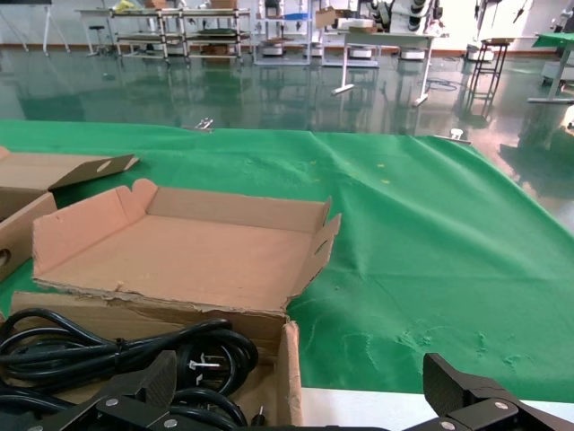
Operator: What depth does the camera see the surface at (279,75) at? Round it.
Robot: 156 inches.
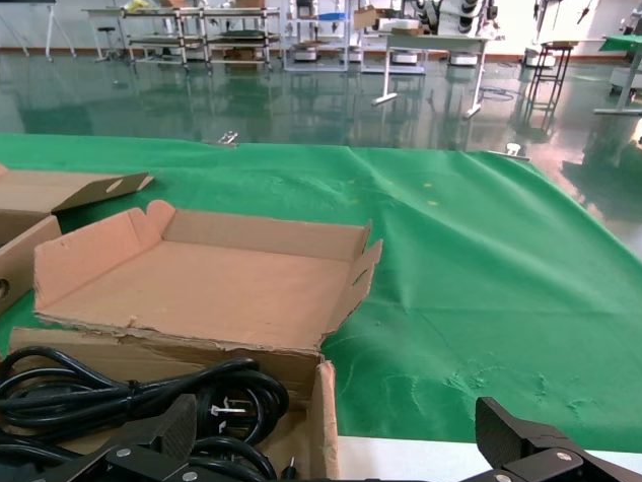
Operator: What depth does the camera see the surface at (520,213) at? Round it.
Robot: 19 inches.
